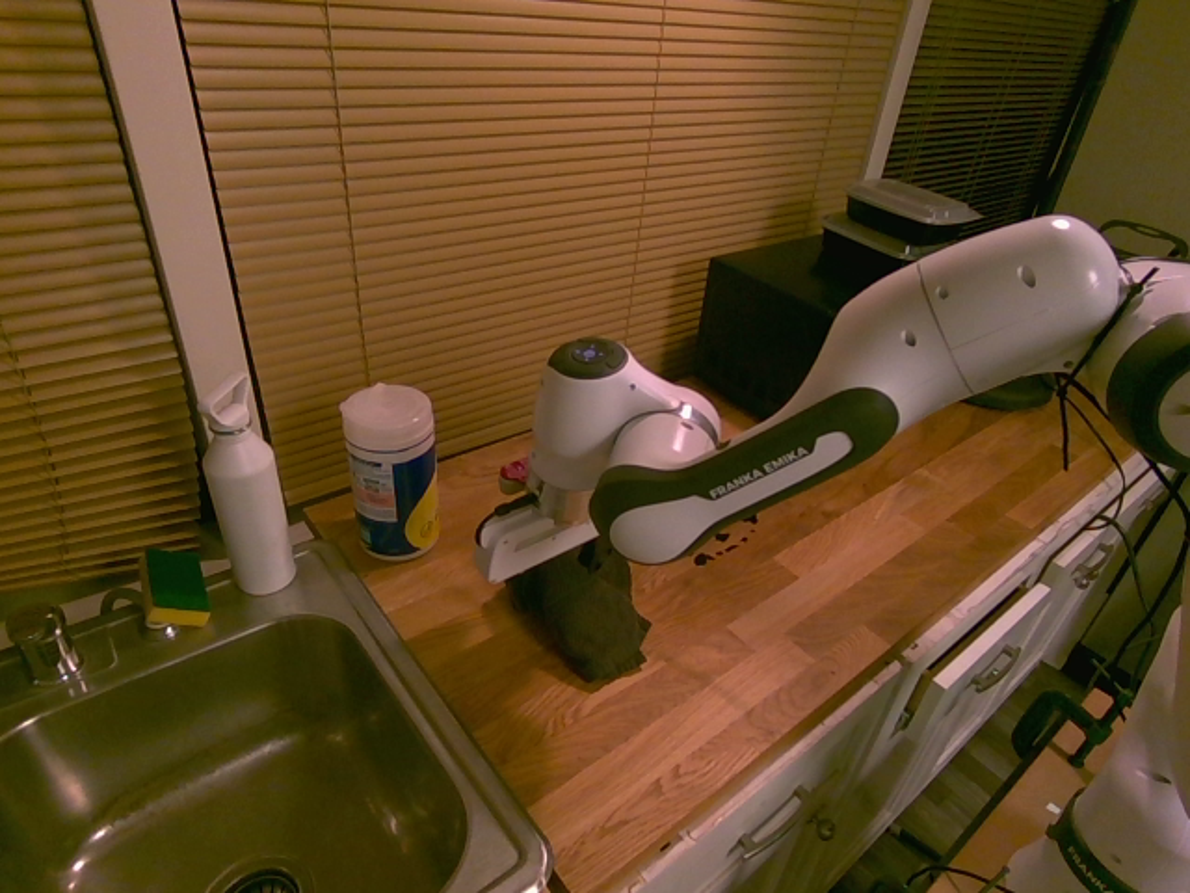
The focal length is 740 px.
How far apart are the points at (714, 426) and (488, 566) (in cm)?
26.8
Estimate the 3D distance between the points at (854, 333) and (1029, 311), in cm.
11.2
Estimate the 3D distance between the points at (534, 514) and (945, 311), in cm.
41.6
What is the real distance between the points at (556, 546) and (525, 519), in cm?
6.8
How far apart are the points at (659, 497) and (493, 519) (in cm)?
20.6
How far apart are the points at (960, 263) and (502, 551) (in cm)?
47.2
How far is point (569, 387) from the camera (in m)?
0.65
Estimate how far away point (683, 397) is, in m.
0.68
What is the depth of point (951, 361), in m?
0.53
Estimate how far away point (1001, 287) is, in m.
0.50
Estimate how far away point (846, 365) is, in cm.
54.3
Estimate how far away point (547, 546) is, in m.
0.78
